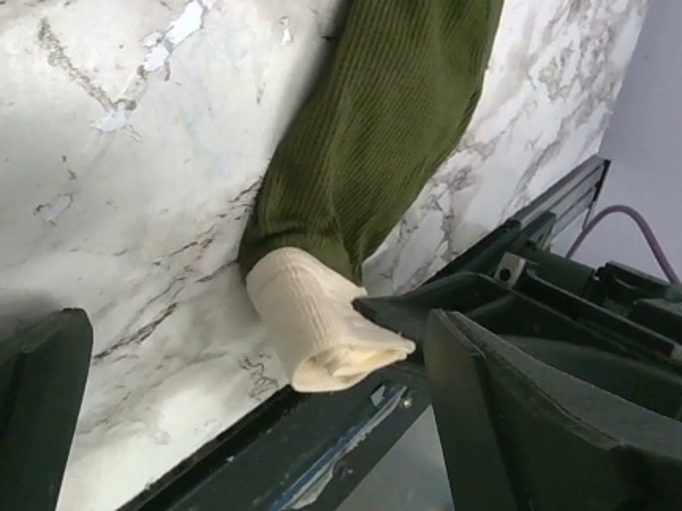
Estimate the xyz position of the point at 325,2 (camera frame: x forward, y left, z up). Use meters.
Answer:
(0.190, 0.005, 0.078)

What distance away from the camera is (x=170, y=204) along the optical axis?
16.6cm

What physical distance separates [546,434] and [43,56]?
4.42 inches

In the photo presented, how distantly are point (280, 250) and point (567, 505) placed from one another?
13.6 centimetres

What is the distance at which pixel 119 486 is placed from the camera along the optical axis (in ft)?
0.641

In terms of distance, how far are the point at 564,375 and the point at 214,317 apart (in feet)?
0.423

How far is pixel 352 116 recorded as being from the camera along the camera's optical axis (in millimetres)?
208

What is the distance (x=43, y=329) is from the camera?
120 mm

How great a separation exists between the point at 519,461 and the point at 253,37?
0.127 metres

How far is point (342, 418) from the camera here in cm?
35.3

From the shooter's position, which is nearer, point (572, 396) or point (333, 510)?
point (572, 396)

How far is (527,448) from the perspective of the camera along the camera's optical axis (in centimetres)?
9.2

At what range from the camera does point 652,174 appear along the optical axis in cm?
74.8

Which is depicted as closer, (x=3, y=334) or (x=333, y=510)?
(x=3, y=334)

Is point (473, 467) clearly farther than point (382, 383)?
No

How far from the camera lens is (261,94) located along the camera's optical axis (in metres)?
0.181

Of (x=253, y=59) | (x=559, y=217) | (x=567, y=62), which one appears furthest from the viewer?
(x=559, y=217)

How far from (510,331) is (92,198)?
0.188m

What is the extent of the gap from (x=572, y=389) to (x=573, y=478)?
0.068 ft

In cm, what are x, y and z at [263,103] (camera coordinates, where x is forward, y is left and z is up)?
(18.4, 2.3, 4.5)

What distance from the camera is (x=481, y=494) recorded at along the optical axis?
113mm

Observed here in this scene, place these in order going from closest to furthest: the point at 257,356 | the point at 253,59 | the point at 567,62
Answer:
the point at 253,59 < the point at 257,356 < the point at 567,62

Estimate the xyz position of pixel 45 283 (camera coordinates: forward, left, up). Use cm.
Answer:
(13.9, 6.9, -0.7)
